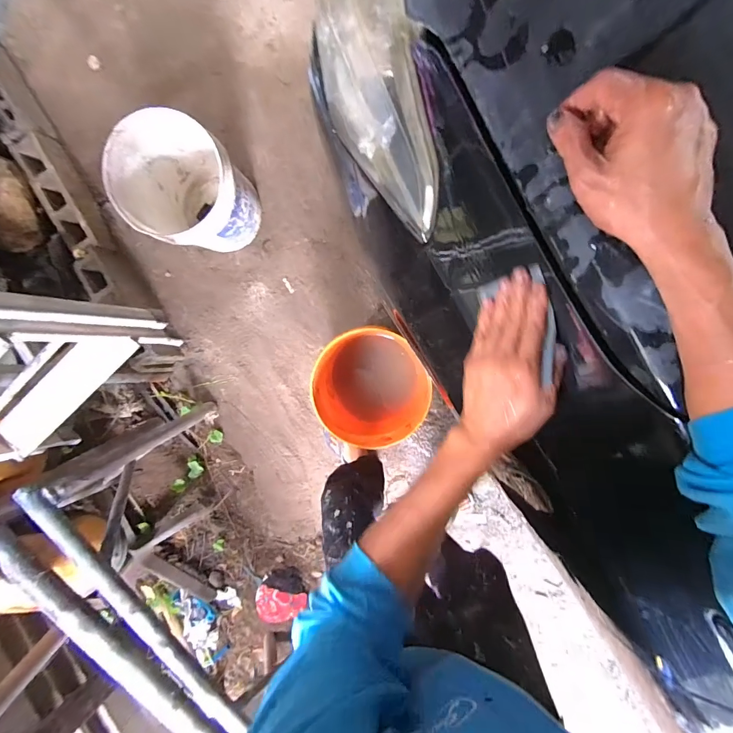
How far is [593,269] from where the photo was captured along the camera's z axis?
0.315m

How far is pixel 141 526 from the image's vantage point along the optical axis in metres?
1.336

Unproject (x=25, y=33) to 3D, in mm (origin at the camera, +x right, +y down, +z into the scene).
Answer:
(-1108, -1081, 1327)

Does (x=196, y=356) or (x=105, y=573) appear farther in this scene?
(x=196, y=356)

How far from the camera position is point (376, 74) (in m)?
0.429

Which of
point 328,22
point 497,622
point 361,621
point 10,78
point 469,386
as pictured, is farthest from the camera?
point 10,78

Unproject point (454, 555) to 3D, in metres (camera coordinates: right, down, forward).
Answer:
(0.233, 0.501, 0.981)

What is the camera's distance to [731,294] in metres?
0.232

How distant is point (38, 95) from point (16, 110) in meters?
0.092

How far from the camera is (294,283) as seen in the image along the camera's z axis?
1.264m

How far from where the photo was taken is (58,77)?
4.366 ft

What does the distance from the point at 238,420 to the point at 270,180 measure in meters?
0.797

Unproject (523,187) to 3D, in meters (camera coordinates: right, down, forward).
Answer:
(0.143, -0.161, 0.346)

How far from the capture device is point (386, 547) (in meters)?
0.369

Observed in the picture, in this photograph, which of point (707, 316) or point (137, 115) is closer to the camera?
point (707, 316)

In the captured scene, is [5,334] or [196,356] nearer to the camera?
[5,334]

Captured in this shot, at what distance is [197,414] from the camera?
1.193 m

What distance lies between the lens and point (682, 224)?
24.1 centimetres

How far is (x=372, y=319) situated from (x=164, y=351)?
657 mm

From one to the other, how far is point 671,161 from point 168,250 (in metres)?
1.358

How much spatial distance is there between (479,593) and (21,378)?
1023 millimetres

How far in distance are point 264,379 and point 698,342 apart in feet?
3.959

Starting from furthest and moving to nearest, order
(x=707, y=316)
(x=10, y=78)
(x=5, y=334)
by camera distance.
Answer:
1. (x=10, y=78)
2. (x=5, y=334)
3. (x=707, y=316)
